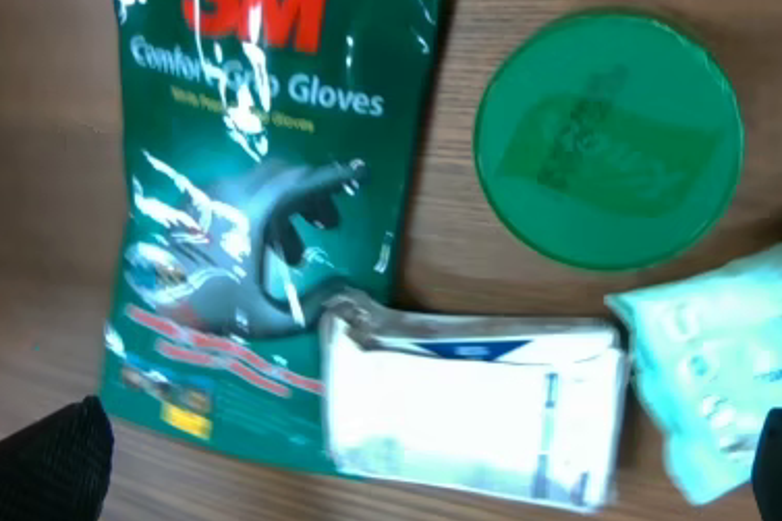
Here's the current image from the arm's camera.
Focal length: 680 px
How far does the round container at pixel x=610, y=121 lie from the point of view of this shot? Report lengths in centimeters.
16.3 cm.

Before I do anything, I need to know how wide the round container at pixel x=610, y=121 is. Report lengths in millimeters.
64 mm.

